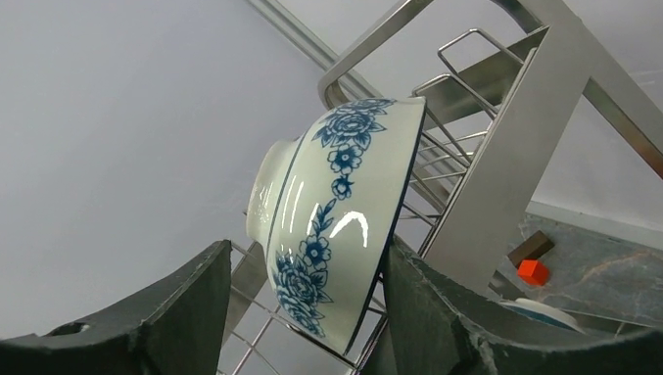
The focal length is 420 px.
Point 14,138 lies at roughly 0.66 m from the camera.
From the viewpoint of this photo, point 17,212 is 0.67 m away.
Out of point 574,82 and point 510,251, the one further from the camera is point 510,251.
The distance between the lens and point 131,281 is 0.74 m.
